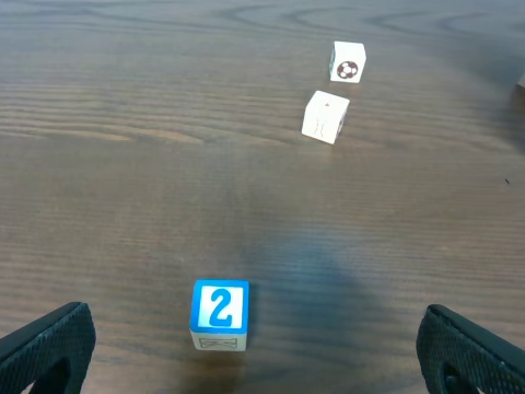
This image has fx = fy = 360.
If this scene were split into depth-ordered layers for compositing, would the layer for the cube at (x=327, y=107) sit below the layer for the block at (x=220, y=294)?
Yes.
If the gripper must move away from the cube at (x=327, y=107), should it shift right or left in this view?
Left.
Once the image is turned upside down by a half-turn rotation, is the cube at (x=327, y=107) on the left or right of the block at (x=220, y=294)?
Left.
